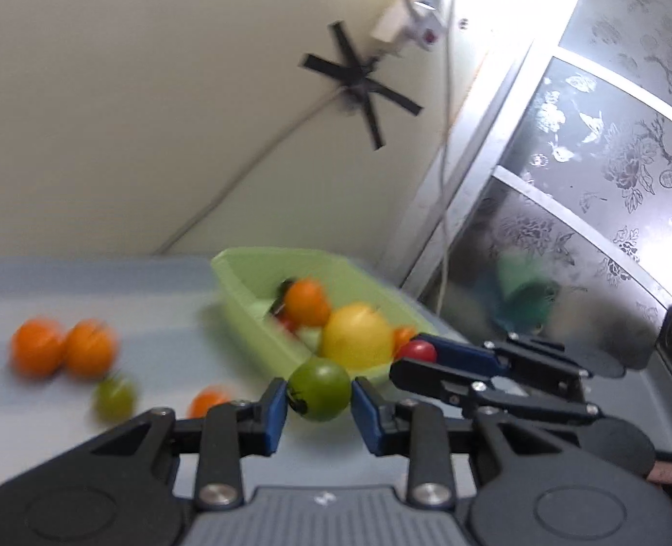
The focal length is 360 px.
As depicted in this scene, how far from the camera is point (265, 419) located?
0.102 metres

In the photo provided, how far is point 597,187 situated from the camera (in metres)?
0.464

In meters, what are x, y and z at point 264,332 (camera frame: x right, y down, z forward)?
(-0.049, 0.041, 0.245)

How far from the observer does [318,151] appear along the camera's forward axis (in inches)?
17.17

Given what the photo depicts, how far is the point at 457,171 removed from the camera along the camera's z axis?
23.34 inches

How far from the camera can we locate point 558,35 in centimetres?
46.2

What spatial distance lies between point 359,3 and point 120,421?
0.454m

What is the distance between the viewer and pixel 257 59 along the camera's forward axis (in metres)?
0.310

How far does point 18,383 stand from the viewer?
0.152 m

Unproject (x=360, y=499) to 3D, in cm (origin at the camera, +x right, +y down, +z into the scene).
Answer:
(0.4, 3.9, 5.3)

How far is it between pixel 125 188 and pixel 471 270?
0.561m

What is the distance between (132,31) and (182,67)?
0.207 feet

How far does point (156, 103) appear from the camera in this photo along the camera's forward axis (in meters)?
0.273

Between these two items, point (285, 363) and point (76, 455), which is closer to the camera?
point (76, 455)

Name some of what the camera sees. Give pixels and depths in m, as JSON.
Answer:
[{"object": "green bin", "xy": [248, 304], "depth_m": 0.253}]

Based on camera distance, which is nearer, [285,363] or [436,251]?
[285,363]

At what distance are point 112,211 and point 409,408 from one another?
0.329m

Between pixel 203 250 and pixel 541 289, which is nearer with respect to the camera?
pixel 203 250
